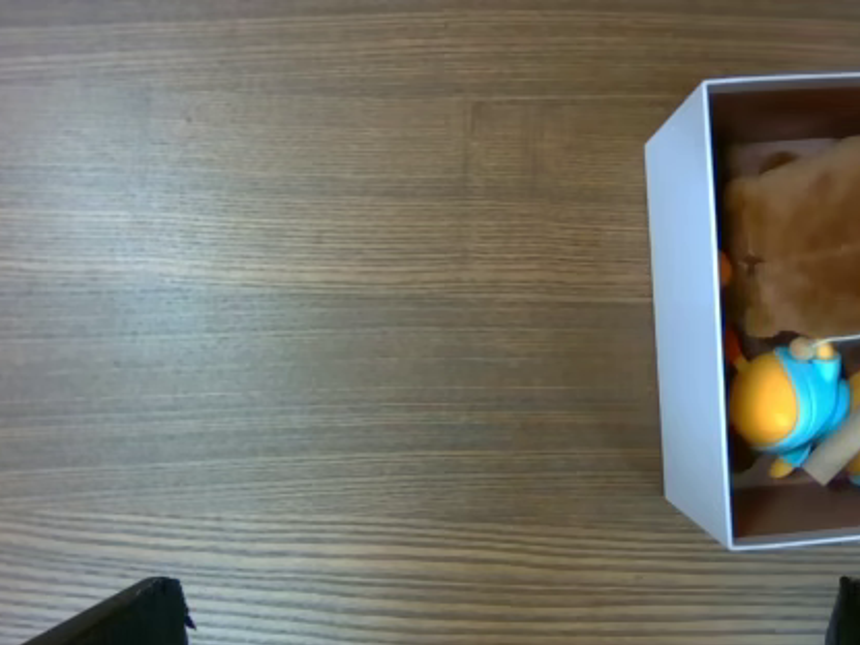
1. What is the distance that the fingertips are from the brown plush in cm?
25.7 centimetres
